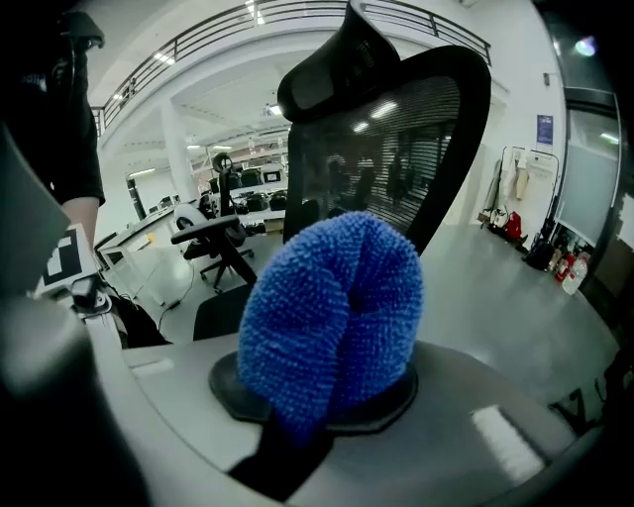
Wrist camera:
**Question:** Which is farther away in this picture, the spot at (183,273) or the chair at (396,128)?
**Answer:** The farther one is the spot at (183,273).

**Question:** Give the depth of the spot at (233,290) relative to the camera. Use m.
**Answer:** It's 0.530 m away.

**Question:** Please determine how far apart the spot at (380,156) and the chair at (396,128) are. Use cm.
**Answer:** It comes to 4.8 cm.

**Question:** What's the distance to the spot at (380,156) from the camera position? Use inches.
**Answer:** 7.7 in.

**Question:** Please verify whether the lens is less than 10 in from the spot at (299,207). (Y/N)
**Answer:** N

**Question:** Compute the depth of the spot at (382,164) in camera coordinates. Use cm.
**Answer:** Somewhere near 19.6 cm.

